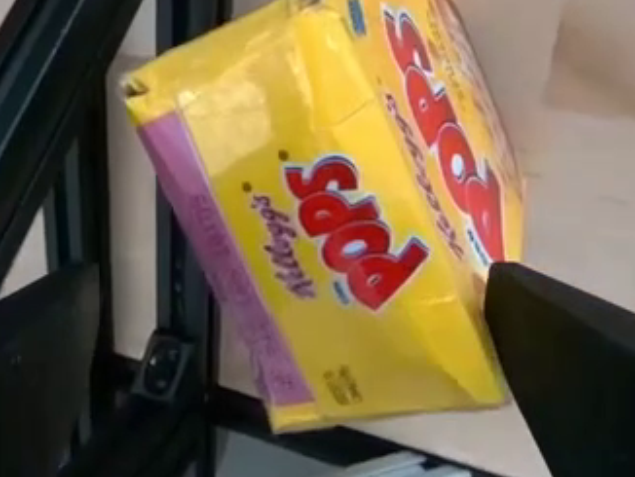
In the camera's view, would moving the gripper a little to the right bring it sideways nearer to the black frame rail at (37, 121)?
=> no
With the picture turned half a revolution, where would the gripper lie relative to the black frame rail at (37, 121), right or left?
=> left
